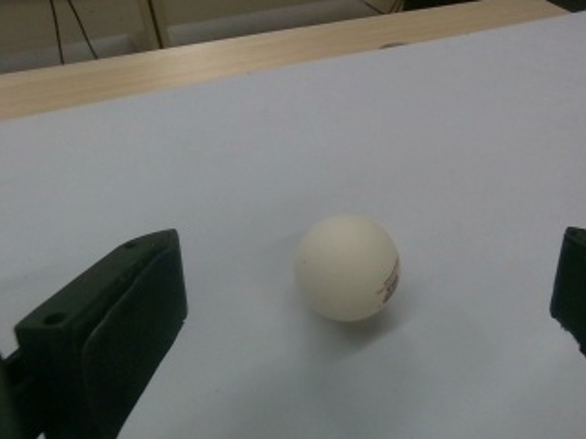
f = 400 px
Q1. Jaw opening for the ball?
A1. 3.6 centimeters

